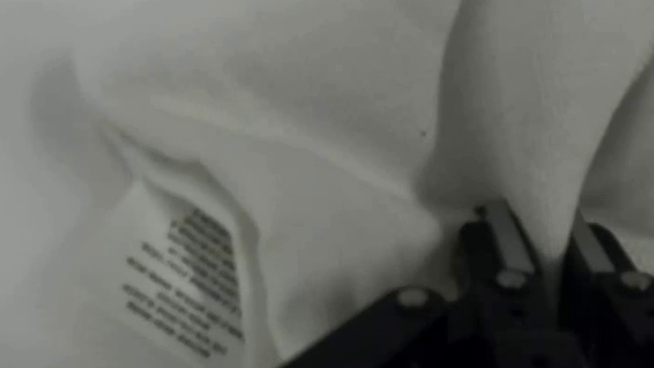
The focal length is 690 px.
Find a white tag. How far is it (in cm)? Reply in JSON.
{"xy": [159, 273], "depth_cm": 16.8}
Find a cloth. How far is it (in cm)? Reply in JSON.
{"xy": [487, 46], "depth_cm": 15.4}
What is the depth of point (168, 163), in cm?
16.0
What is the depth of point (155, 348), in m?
0.174
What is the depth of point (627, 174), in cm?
16.5
